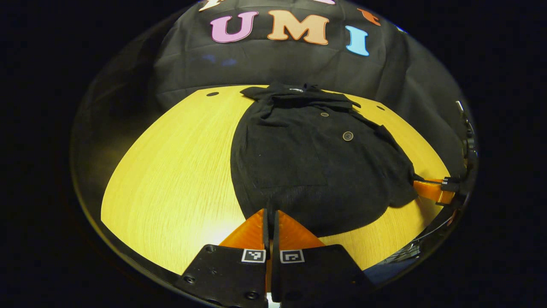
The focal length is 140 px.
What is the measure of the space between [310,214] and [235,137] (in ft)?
0.591

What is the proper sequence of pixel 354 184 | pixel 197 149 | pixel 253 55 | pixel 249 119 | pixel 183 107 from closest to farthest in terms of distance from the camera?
pixel 354 184 → pixel 197 149 → pixel 249 119 → pixel 183 107 → pixel 253 55

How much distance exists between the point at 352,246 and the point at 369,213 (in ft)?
0.176

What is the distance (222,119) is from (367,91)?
85.0 centimetres

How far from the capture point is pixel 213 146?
0.693ft

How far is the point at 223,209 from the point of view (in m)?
0.135

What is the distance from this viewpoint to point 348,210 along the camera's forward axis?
13.0cm

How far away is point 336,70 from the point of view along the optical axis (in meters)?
0.574

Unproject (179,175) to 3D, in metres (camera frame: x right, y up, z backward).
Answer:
(-0.137, -0.033, -0.163)

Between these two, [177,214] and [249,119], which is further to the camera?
[249,119]

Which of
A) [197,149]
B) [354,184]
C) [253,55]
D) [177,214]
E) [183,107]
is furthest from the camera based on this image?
[253,55]

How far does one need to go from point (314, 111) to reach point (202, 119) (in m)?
0.276

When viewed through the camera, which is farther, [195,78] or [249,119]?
[195,78]

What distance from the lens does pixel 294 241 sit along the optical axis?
8.0 centimetres

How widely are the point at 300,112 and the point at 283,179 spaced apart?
21.6 centimetres

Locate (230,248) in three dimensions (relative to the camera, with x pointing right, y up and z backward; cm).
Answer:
(-2.6, -6.6, -6.3)

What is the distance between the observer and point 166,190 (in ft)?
0.461

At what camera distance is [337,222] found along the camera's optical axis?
12.2 cm

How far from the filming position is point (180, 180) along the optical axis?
156 millimetres

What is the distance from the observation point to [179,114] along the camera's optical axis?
31.0cm

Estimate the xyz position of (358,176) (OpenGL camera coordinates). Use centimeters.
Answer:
(12.3, -3.4, -16.7)

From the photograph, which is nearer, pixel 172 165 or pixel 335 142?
pixel 172 165

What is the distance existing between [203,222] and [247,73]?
805 mm
